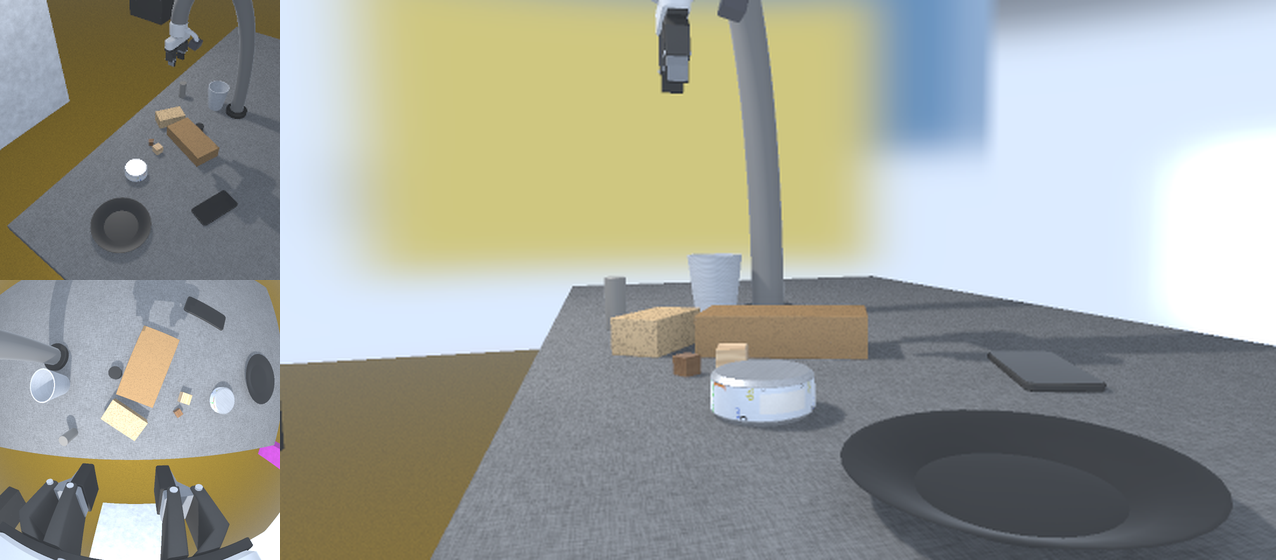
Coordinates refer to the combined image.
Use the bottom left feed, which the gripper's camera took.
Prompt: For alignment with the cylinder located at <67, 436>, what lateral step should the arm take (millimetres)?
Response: 191 mm left

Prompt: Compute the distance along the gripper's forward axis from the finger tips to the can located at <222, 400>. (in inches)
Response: Approximately 11.2 in

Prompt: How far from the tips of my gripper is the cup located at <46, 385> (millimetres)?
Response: Approximately 391 mm

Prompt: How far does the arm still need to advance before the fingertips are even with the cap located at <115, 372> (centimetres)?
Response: Approximately 28.9 cm

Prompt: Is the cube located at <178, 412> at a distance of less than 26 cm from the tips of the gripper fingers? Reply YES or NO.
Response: NO

